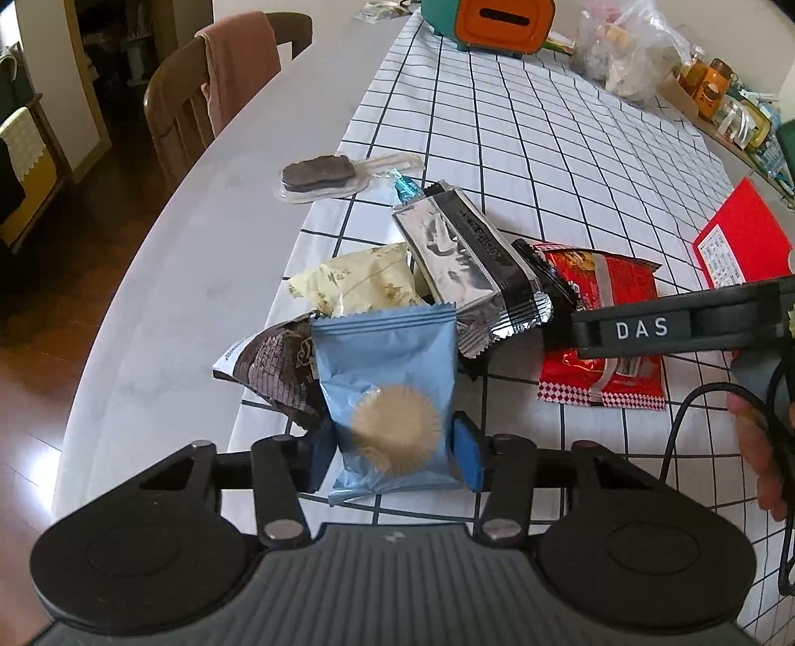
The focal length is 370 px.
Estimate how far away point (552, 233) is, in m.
0.265
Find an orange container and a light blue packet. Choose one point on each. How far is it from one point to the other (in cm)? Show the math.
Orange container: at (509, 25), depth ≈ 43.6 cm
Light blue packet: at (407, 346), depth ≈ 13.9 cm
Difference across the image ≈ 54.2 cm
Depth difference = 43.6 - 13.9 = 29.7 cm
Straight-line distance = sqrt(difference across the image^2 + depth difference^2) = sqrt(54.2^2 + 29.7^2) = 61.8 cm
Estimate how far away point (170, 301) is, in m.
0.197
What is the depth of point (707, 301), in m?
0.088
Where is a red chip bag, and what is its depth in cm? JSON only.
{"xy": [602, 279], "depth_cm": 20.0}
